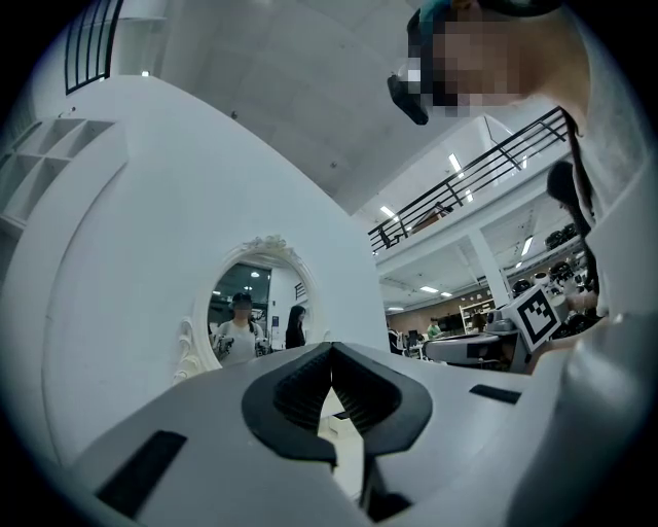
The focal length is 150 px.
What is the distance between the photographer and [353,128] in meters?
3.149

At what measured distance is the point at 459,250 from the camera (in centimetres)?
288.9

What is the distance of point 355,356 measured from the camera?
3.37 inches

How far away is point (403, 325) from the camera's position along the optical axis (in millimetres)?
6964

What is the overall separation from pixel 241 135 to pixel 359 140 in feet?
12.004

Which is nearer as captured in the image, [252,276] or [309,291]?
[252,276]

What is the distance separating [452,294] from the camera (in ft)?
19.615

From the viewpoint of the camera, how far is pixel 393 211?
513.0cm

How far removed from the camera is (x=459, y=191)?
2.501m

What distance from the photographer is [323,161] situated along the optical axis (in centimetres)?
391.5

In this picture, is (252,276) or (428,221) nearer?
(252,276)

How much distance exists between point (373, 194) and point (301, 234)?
180.87 inches

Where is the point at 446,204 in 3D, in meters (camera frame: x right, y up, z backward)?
(2.852, 1.488, -3.095)

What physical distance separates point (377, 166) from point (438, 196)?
6.329 feet

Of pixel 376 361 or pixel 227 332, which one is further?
pixel 227 332

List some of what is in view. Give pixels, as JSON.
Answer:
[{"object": "mirror", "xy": [252, 314]}]

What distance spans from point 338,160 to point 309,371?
16.067 feet

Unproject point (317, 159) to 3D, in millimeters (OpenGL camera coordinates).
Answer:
(-340, 3008, -3866)
